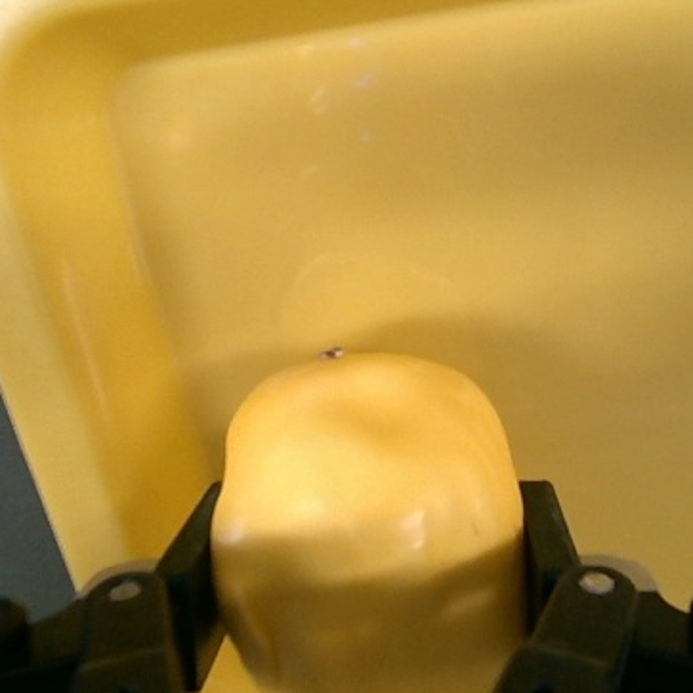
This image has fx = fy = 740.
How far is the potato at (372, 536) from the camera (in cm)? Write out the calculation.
Physical size ≈ 5.6 cm
Endpoints: (210, 536), (522, 536)
Apparent size = 522 - 210 = 312 px
Distance from the camera = focal length · physical size / apparent size = 740 · 5.6 / 312 = 13.3 cm
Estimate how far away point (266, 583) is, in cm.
12.8
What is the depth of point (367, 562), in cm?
12.8
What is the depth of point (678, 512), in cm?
19.1
